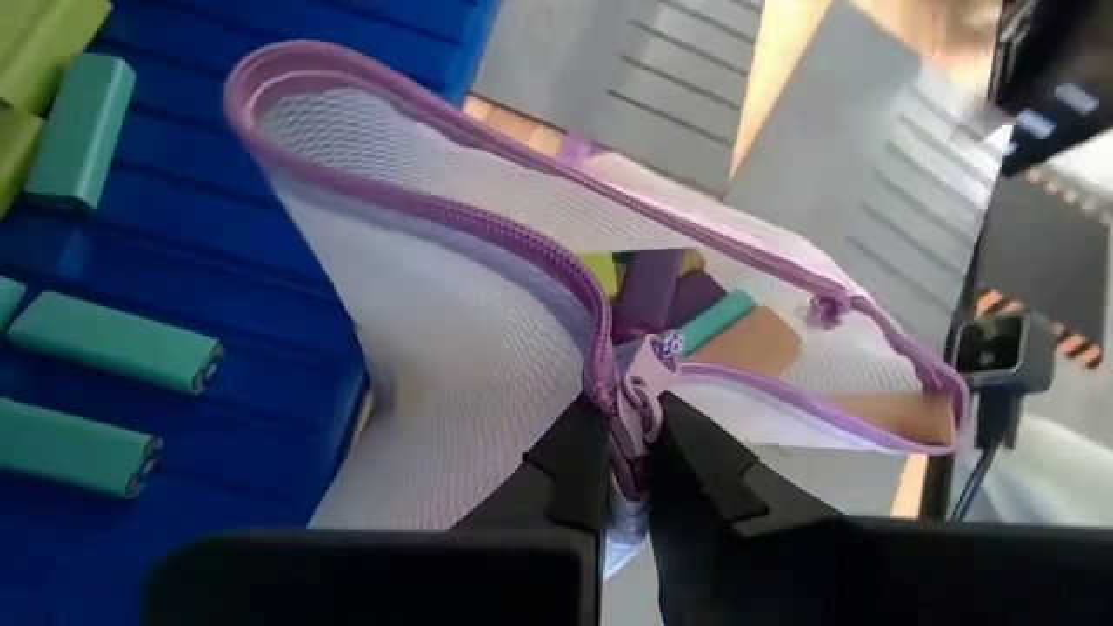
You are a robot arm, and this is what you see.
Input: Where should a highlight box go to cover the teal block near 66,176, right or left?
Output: left
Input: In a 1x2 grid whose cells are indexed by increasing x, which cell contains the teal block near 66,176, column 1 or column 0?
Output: column 0
